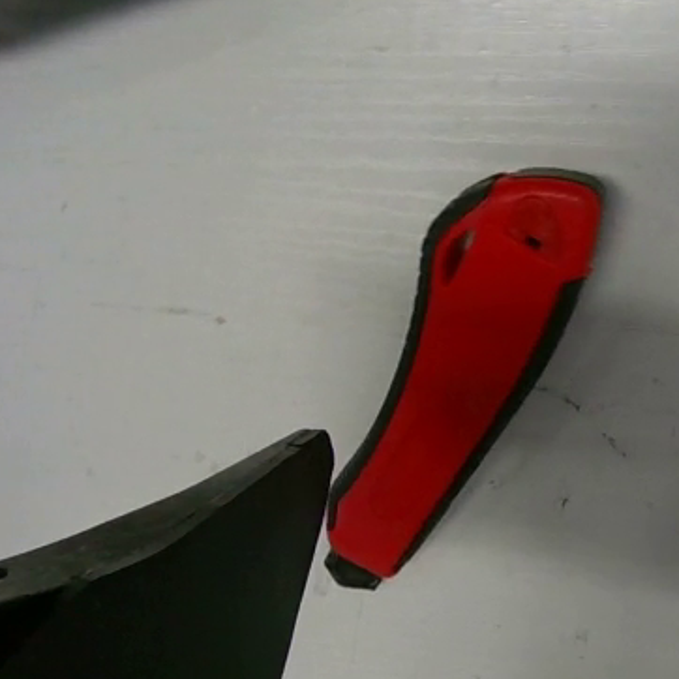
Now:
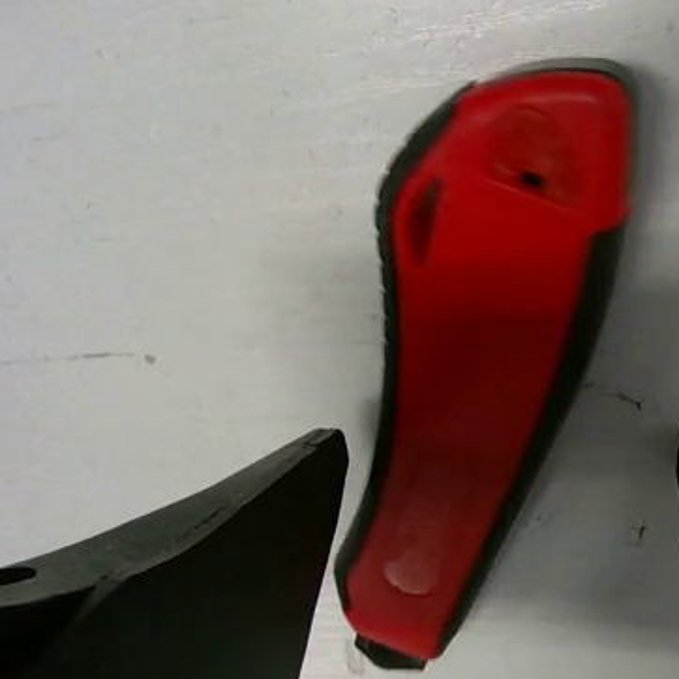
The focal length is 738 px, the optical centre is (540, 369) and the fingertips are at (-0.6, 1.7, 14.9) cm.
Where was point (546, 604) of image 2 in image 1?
[482, 551]
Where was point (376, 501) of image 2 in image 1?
[380, 448]
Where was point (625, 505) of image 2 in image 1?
[555, 480]
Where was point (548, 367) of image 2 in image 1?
[520, 368]
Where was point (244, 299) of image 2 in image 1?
[308, 289]
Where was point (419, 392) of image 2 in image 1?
[431, 373]
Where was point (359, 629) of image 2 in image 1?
[339, 548]
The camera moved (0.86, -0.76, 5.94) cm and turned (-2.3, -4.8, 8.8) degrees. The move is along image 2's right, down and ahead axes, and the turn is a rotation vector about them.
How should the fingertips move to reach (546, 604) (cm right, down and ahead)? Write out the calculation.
In image 1: (482, 551)
Lens distortion: small
With the camera's turn undone = (482, 551) rotated by (2.3, 4.8, -8.8) degrees = (570, 522)
Disparity in y = 522 - 604 = -82 px
Pixels from centre = 522 - 369 = 153 px
Depth = (focal length * move down - pixels from centre * move ahead) / disparity = (738 * (-0.76) - 153 * 5.94) / (-82) = (-560.88 - 908.82) / (-82) = -1469.7 / (-82) = 17.9 cm
Right of the camera = (x - centre x) * depth / focal length = (546 - 540) * 17.9 / 738 = 0.1 cm
Down from the camera = (y - centre y) * depth / focal length = (604 - 369) * 17.9 / 738 = 5.7 cm
Offset = (right, down, depth) - fingertips = (0.1, 5.7, 17.9) - (-0.6, 1.7, 14.9) = (0.7, 4.0, 3.0) cm
Between the fingers? no
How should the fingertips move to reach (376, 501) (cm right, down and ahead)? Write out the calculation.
In image 1: (380, 448)
Lens distortion: small
With the camera's turn undone = (380, 448) rotated by (2.3, 4.8, -8.8) degrees = (455, 436)
Disparity in x = 455 - 376 = 79 px
Pixels from centre = 455 - 540 = -85 px
Depth = (focal length * move right - pixels from centre * move ahead) / disparity = (738 * 0.86 - (-85) * 5.94) / 79 = (634.68 - (-504.9)) / 79 = 1139.58 / 79 = 14.4 cm
Right of the camera = (x - centre x) * depth / focal length = (376 - 540) * 14.4 / 738 = -3.2 cm
Down from the camera = (y - centre y) * depth / focal length = (501 - 369) * 14.4 / 738 = 2.6 cm
Offset = (right, down, depth) - fingertips = (-3.2, 2.6, 14.4) - (-0.6, 1.7, 14.9) = (-2.6, 0.9, -0.5) cm
Between the fingers? maybe
